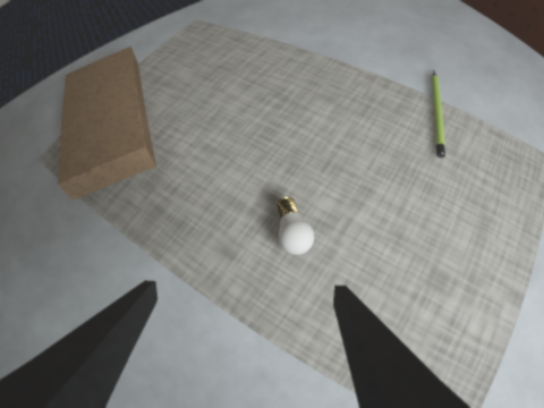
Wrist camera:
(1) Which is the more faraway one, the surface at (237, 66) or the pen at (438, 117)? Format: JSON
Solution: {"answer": "surface at (237, 66)"}
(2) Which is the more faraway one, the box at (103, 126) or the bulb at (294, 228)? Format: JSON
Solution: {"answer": "box"}
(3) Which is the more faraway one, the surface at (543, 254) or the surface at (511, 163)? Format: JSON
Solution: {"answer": "surface at (511, 163)"}
